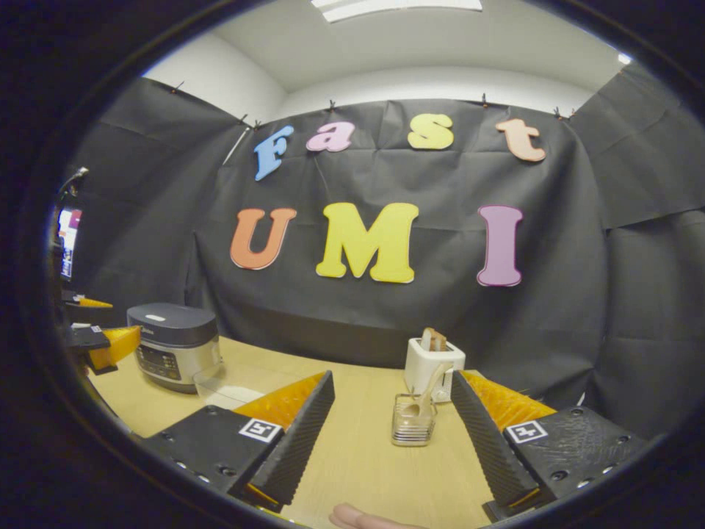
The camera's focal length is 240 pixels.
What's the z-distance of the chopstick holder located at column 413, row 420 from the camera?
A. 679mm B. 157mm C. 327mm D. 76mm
C
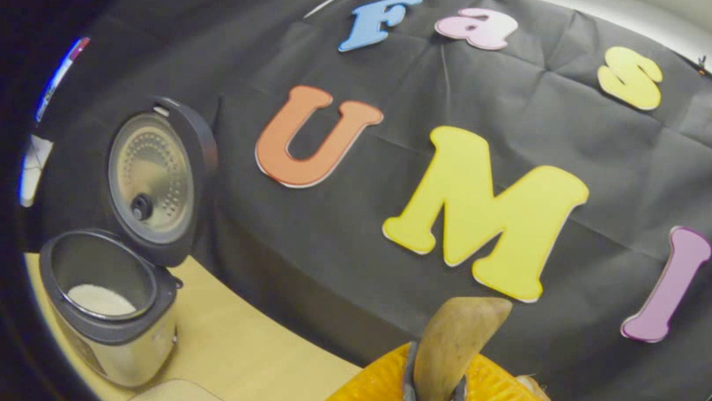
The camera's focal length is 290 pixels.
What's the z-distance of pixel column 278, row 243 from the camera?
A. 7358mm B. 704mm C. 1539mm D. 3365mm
B
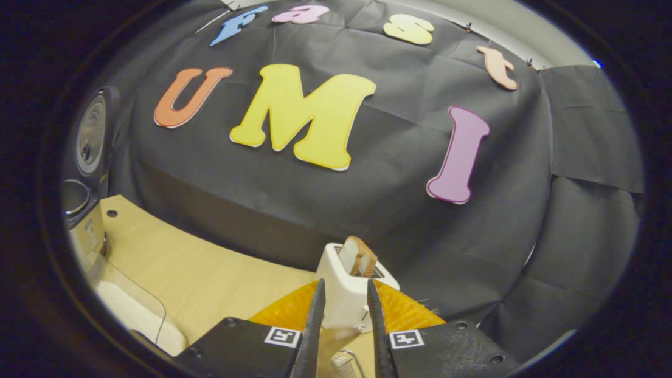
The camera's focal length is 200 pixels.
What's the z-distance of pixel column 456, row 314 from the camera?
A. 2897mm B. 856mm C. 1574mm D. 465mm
D
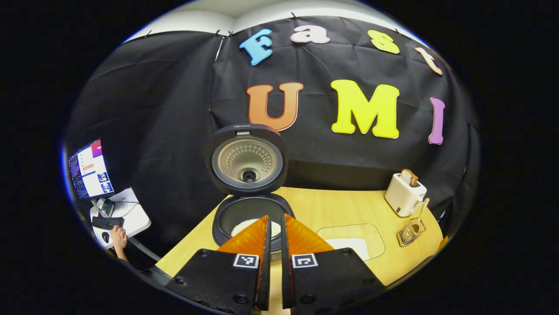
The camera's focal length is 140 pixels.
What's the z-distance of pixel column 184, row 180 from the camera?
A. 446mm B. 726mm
B
